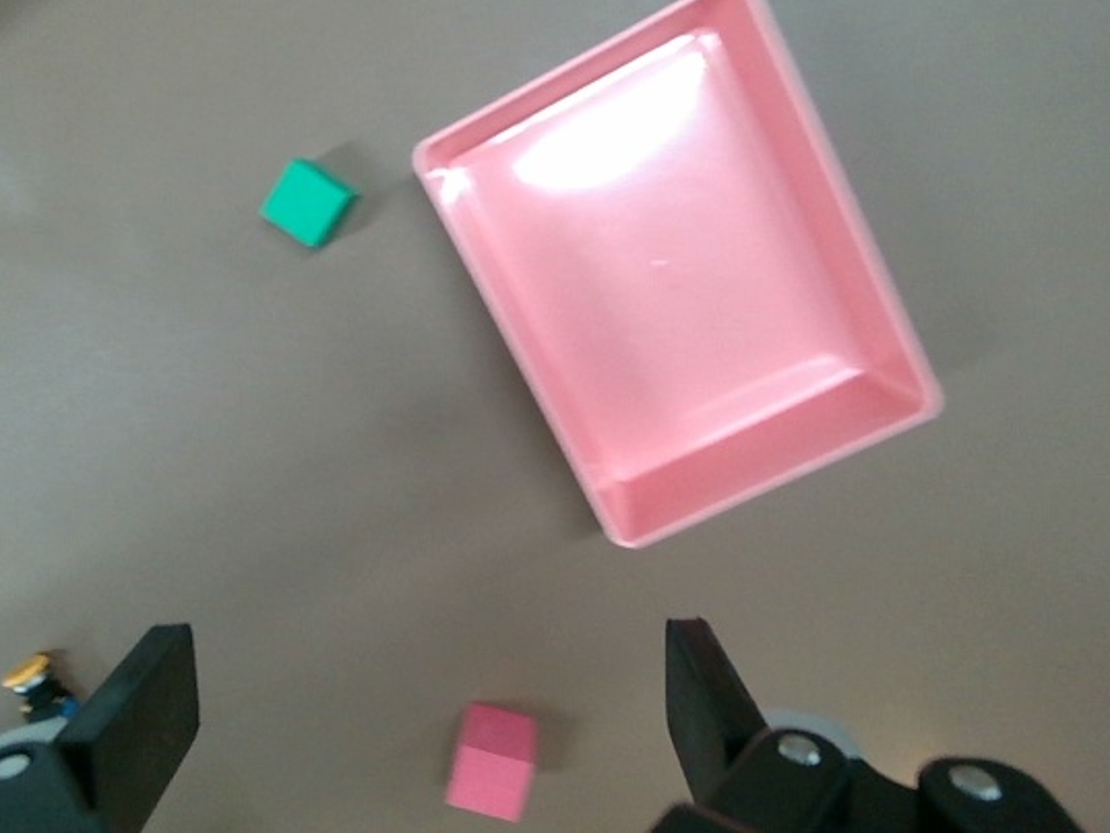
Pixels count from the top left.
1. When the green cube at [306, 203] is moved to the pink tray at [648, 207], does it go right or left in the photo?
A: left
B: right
B
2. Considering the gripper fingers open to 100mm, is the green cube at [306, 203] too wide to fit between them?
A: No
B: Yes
A
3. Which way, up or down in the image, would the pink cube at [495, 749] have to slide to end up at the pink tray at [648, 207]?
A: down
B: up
B
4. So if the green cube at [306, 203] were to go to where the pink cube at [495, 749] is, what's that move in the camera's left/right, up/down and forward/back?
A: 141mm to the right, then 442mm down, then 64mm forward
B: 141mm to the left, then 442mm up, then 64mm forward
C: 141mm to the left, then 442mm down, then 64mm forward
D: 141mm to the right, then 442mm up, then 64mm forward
A
